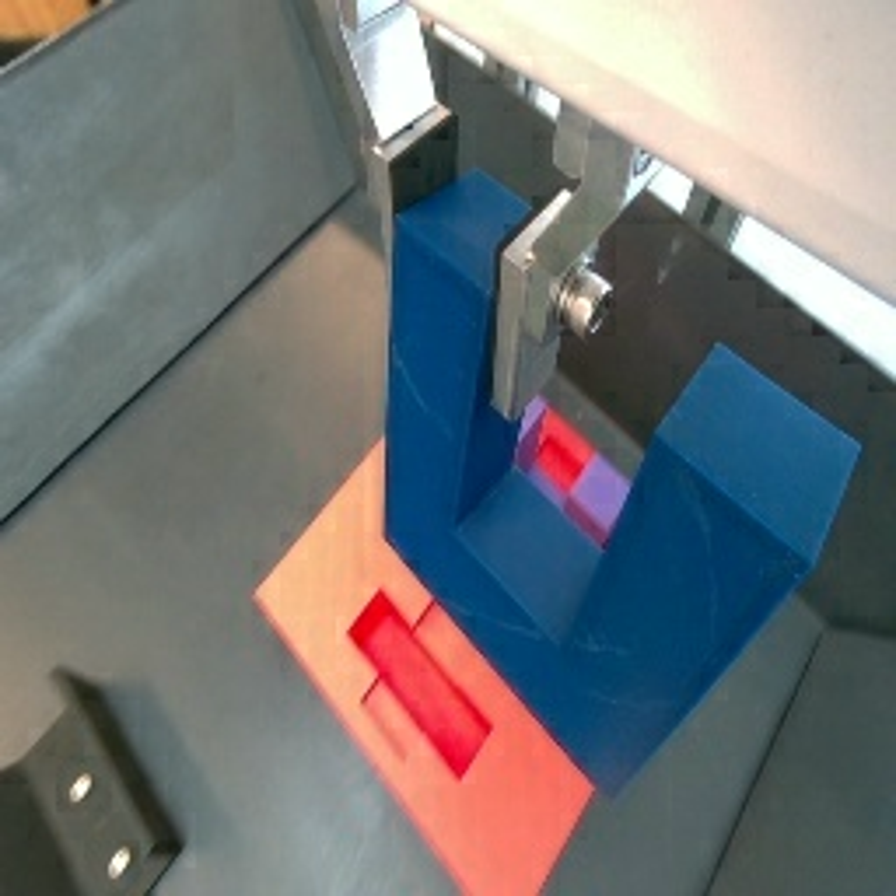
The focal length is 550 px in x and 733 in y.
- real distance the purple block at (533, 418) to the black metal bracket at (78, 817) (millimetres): 375
